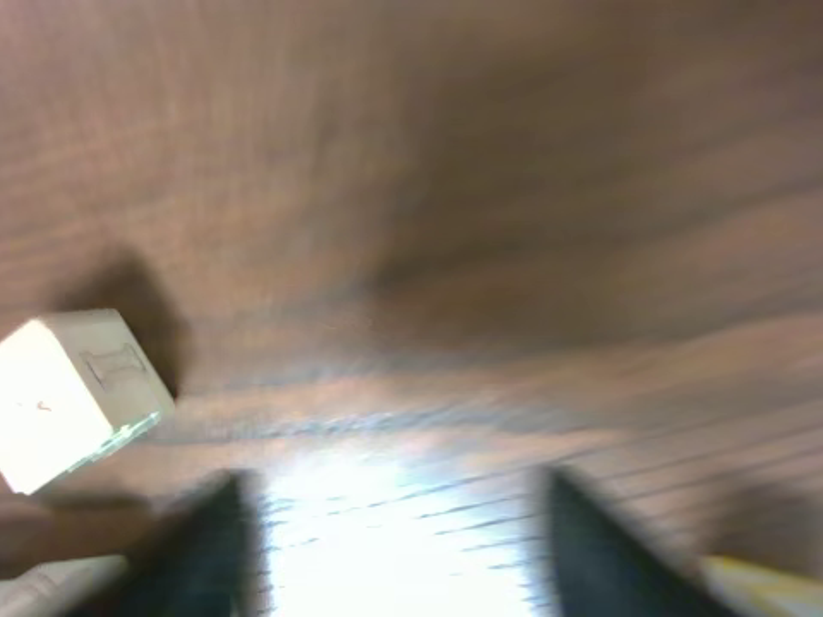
Query: Does the white block near column 60, row 395 lie closer than 4cm to the tips of the claw? Answer in JSON.
Result: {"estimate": false}
